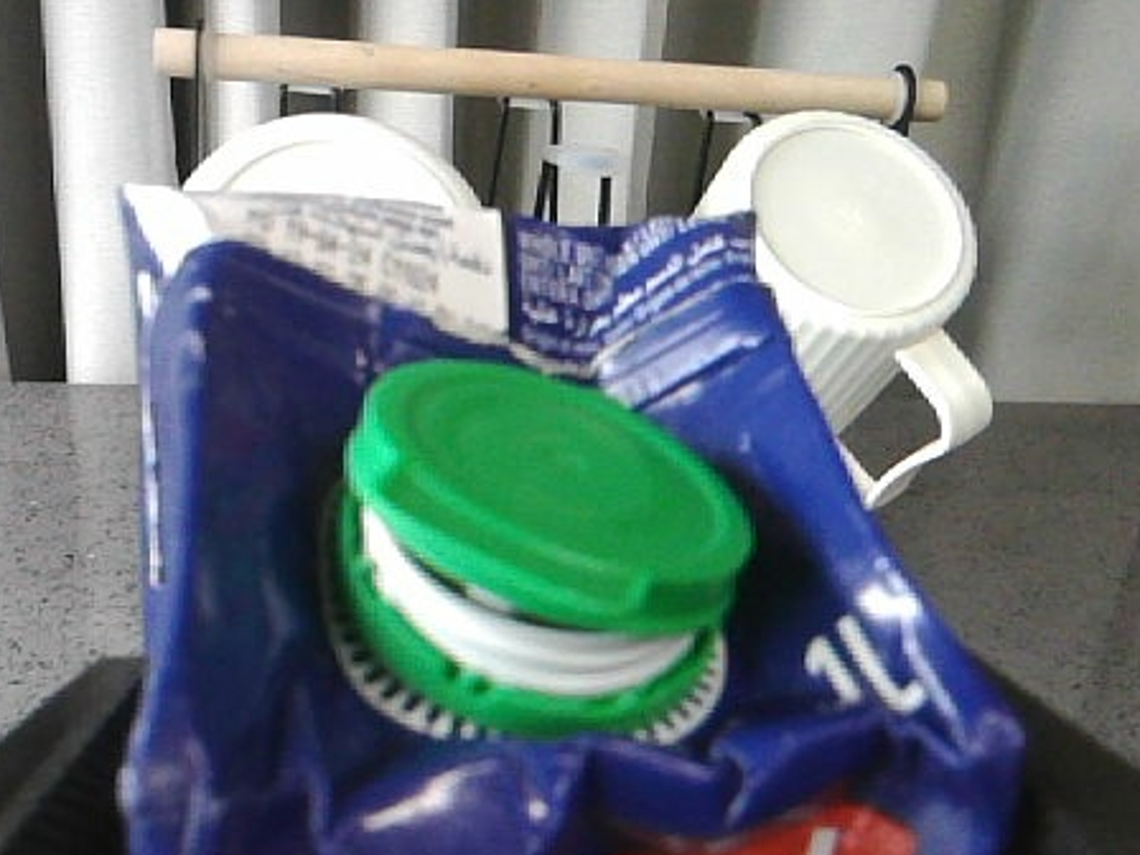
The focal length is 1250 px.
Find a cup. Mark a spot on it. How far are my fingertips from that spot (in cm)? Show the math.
Where the fingertips would meet: at (531, 771), depth ≈ 11.6 cm
Cup: at (868, 248), depth ≈ 34.6 cm
Forward = object depth − fingertip depth = 34.6 − 11.6 = 23.0 cm
Right of the fingertips ≈ 9.2 cm
Down from the fingertips ≈ -7.9 cm
Distance = √(forward² + right² + down²) = √(23.0² + 9.2² + (-7.9)²) = 26.0 cm
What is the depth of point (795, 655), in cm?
9.4
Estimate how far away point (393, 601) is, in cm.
8.6
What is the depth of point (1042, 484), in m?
0.55
